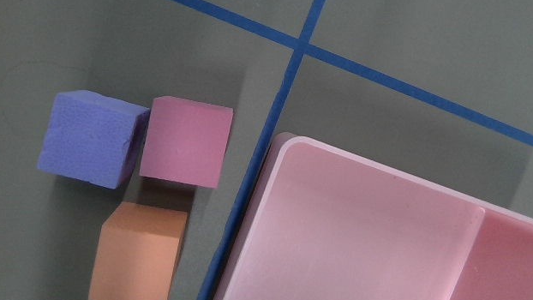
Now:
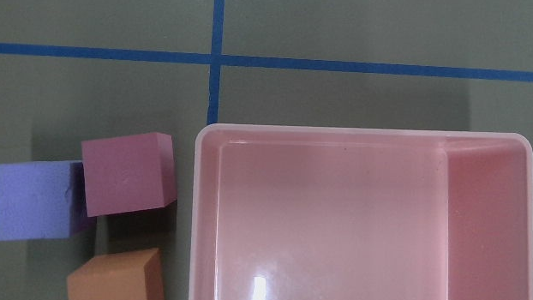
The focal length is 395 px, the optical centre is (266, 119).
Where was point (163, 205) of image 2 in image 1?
[215, 186]
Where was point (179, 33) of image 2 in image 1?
[274, 6]
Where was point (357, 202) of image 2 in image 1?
[387, 229]
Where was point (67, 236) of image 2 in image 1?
[113, 187]
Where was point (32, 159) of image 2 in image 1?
[87, 87]
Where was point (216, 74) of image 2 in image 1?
[296, 61]
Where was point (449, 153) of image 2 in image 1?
[488, 212]
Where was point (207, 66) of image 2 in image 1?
[291, 50]
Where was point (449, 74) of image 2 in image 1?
[517, 136]
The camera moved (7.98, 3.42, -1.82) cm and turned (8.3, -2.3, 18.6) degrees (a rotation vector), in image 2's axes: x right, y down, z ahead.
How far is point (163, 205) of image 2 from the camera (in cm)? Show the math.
In image 1: (215, 186)
Lens distortion: small
With the camera's turn undone = (215, 186) rotated by (-8.3, 2.3, -18.6) degrees = (263, 256)
Shift in x = 263 - 163 = 100 px
Pixels from centre = 263 - 266 = -3 px
Depth = (focal length * move right - pixels from centre * move ahead) / shift = (395 * 7.98 - (-3) * (-1.82)) / 100 = (3152.1 - 5.46) / 100 = 3146.64 / 100 = 31.5 cm
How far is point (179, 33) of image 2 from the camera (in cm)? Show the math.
In image 1: (274, 6)
Lens distortion: small
With the camera's turn undone = (274, 6) rotated by (-8.3, 2.3, -18.6) degrees = (263, 66)
Shift in x = 263 - 179 = 84 px
Pixels from centre = 263 - 266 = -3 px
Depth = (focal length * move right - pixels from centre * move ahead) / shift = (395 * 7.98 - (-3) * (-1.82)) / 84 = (3152.1 - 5.46) / 84 = 3146.64 / 84 = 37.5 cm
